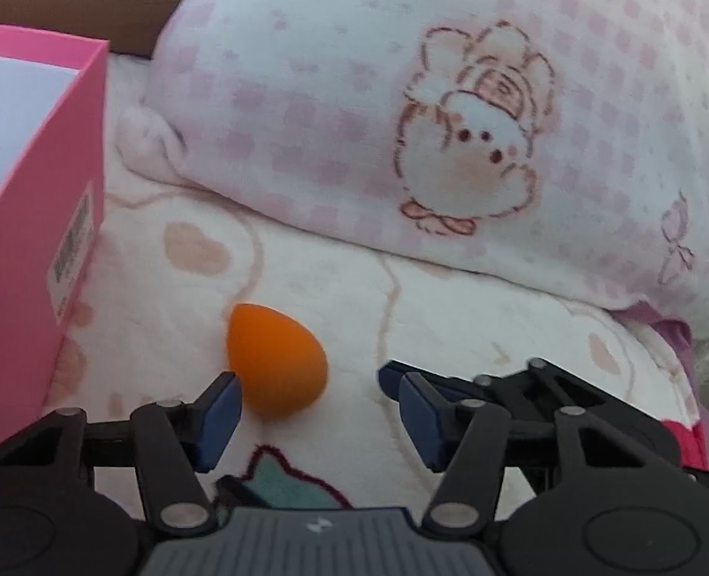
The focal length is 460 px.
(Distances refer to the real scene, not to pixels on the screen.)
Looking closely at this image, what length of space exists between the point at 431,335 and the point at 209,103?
6.86 inches

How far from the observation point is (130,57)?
0.283 metres

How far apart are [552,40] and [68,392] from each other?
0.331 meters

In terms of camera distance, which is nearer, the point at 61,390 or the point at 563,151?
the point at 61,390

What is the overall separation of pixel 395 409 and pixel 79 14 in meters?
0.330

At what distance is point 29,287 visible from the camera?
0.117 m

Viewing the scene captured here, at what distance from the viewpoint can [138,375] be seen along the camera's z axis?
0.593 feet

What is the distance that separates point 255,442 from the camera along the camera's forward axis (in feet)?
0.609

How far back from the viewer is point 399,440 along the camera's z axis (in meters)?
0.212

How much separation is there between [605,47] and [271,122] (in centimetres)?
23.6

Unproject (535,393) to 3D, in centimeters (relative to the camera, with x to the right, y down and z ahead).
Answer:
(7.6, 4.4, 17.8)

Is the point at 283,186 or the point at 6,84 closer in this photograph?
the point at 6,84

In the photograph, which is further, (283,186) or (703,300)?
(703,300)

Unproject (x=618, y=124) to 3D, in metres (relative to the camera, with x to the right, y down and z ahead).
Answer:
(0.191, -0.114, 0.275)

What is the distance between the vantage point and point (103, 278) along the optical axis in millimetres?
197

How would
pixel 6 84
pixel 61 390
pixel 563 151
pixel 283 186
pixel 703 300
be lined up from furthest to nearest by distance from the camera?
pixel 703 300, pixel 563 151, pixel 283 186, pixel 61 390, pixel 6 84

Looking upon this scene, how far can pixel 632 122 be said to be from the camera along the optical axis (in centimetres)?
27.7

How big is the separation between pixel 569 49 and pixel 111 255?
0.302 metres

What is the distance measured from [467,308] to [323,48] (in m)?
0.172

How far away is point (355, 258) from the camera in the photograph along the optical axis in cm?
26.3

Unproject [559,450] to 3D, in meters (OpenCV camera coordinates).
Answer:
(0.041, 0.032, 0.080)

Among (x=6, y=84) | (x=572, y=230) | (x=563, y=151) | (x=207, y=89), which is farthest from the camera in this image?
(x=572, y=230)

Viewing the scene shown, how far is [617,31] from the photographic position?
250 millimetres
